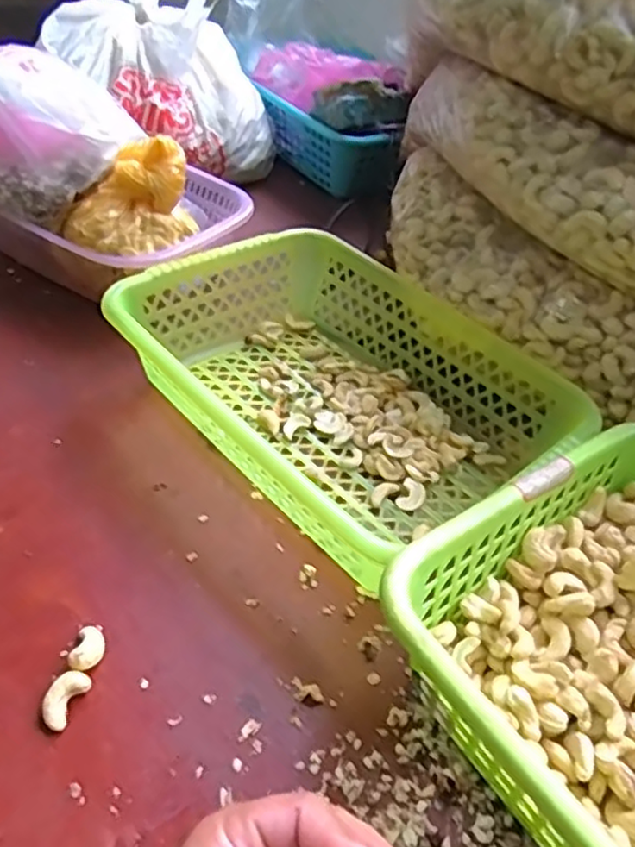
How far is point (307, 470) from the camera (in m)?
0.473
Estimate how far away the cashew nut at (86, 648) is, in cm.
36.5
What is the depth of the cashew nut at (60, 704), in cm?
34.5
